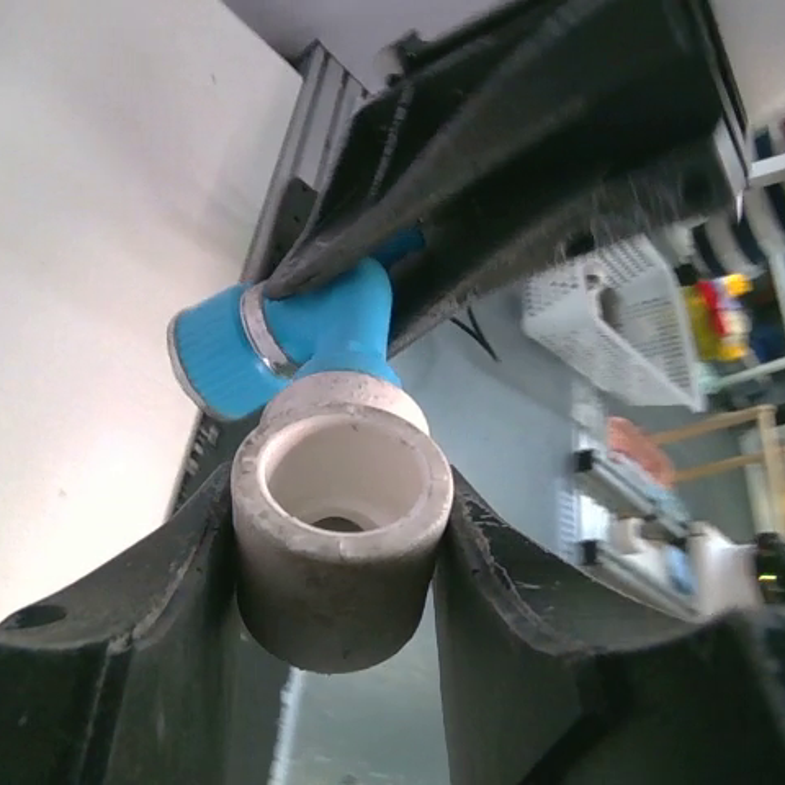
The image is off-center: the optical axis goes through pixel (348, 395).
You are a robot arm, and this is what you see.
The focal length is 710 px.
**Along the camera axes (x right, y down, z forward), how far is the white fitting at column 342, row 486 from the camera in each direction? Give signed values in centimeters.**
[-0.1, 1.7, 13.0]

